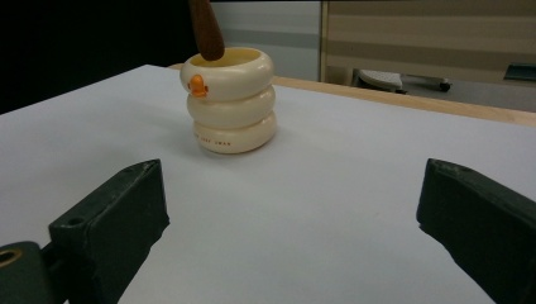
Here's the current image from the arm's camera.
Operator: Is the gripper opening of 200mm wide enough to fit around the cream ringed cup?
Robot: yes
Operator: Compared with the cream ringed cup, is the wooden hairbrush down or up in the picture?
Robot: up
